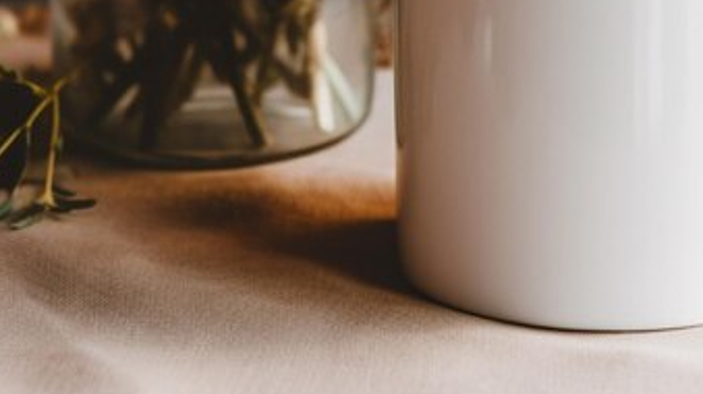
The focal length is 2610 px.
In the real scene, the white ceramic mug at pixel 641,13 and the glass vase at pixel 212,36 are separated by 0.133m, point to point.
From the lens, the glass vase at pixel 212,36 is about 0.564m away.
